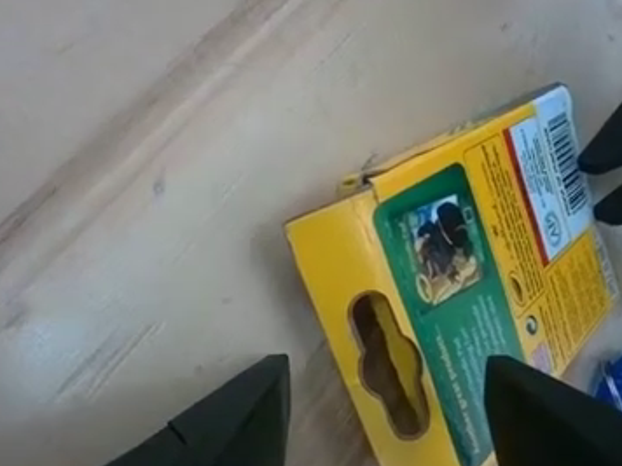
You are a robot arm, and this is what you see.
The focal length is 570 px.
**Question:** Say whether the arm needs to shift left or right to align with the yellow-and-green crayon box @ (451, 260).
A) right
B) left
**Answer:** A

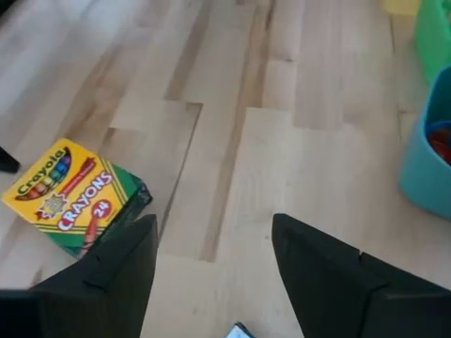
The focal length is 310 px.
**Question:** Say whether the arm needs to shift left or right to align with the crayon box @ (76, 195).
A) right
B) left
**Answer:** B

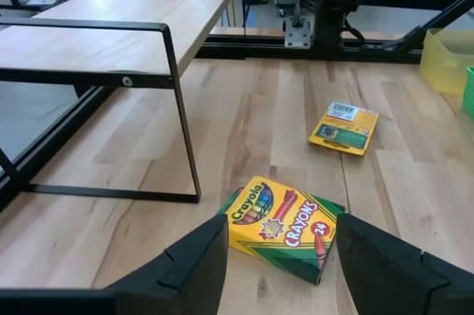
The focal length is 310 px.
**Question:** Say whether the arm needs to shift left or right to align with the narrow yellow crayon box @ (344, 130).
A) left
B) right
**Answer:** B

